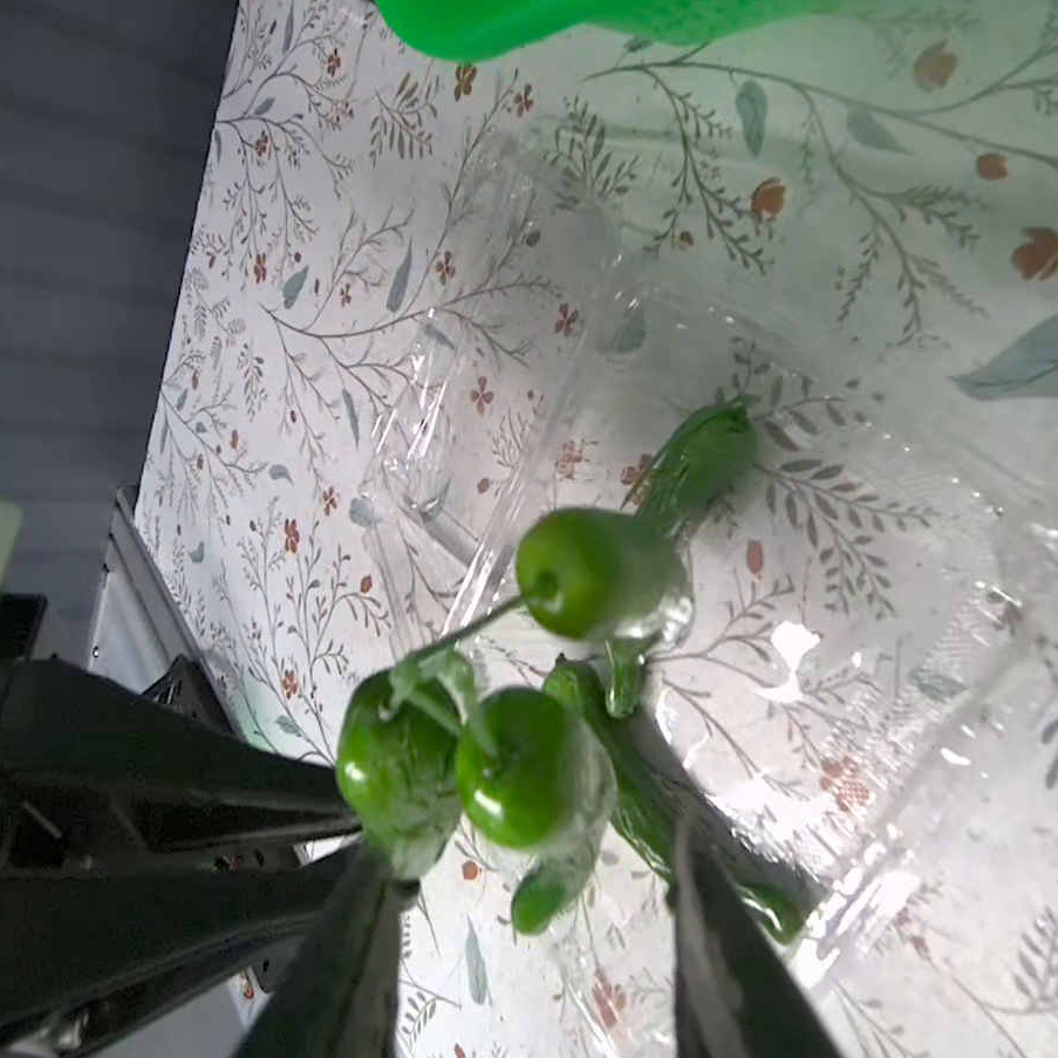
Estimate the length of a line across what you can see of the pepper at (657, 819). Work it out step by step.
Actual size ≈ 2.6 cm
Edges: (630, 846), (692, 786)
Size in the image = √((692 - 630)² + (846 - 786)²) = 86 px
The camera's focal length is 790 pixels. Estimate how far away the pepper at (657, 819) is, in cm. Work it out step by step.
Distance = focal length · actual size / size in the image = 790 · 2.6 / 86 = 23.9 cm
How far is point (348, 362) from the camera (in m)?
0.419
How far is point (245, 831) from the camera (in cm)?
15.2
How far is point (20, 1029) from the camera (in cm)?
12.6
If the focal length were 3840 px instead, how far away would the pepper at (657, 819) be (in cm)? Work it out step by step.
Distance = focal length · actual size / size in the image = 3840 · 2.6 / 86 = 116.1 cm
